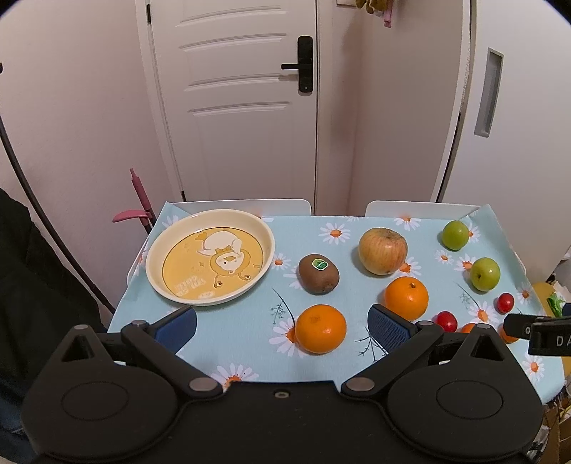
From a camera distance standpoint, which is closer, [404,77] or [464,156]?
[464,156]

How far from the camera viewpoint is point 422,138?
0.554 meters

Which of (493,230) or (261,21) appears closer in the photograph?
(493,230)

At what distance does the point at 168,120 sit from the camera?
1188mm

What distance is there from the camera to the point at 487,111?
1.254ft

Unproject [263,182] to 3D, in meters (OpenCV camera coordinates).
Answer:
(-0.106, -0.359, 1.448)

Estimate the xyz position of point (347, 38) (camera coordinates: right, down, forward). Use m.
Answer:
(0.294, -0.938, 0.896)

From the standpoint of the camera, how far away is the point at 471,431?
3.6 centimetres

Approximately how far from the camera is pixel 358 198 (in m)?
1.288

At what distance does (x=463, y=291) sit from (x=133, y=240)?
4.017 feet

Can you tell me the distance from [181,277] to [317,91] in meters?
1.095

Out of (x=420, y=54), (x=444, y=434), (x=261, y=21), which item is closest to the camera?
(x=444, y=434)

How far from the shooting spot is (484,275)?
32.8 cm

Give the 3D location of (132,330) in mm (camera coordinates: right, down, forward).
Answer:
(-57, 32, 87)

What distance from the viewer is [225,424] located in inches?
1.86

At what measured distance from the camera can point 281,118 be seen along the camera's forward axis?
3.919 ft

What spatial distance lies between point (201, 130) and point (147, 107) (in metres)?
0.323

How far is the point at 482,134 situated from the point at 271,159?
1.075 metres

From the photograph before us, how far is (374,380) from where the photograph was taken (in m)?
0.062

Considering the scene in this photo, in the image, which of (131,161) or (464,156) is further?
(131,161)

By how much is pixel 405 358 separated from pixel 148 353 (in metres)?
0.081

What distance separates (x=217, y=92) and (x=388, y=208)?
1.050 meters

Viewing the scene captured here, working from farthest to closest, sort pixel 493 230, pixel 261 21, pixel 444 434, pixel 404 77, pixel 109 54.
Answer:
1. pixel 261 21
2. pixel 109 54
3. pixel 404 77
4. pixel 493 230
5. pixel 444 434
